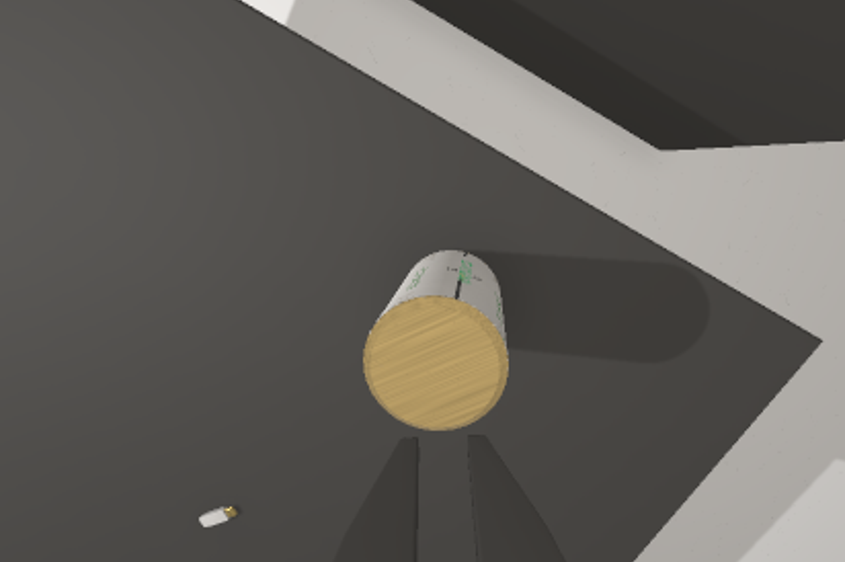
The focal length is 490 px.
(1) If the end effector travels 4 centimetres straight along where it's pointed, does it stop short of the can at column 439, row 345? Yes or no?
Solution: yes
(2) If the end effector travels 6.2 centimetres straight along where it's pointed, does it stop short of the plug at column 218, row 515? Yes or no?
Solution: yes
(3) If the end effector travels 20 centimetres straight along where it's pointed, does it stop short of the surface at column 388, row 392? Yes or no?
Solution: no
